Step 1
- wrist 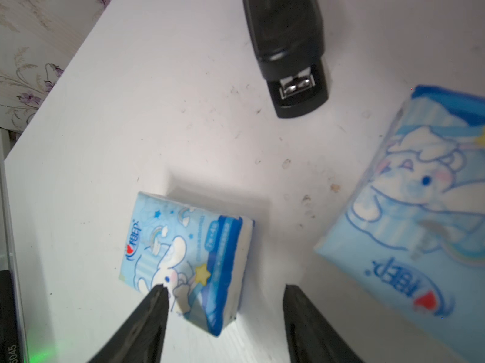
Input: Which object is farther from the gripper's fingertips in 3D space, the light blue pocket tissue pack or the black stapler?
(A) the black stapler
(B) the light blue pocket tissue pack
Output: A
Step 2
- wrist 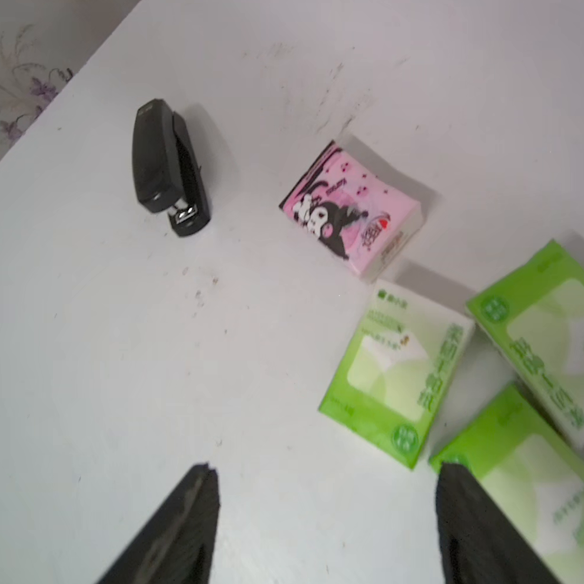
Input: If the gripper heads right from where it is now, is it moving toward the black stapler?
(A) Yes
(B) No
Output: B
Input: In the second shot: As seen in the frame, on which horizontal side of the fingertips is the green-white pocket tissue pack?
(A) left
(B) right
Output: B
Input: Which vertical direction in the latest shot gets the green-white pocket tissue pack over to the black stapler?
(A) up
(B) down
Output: A
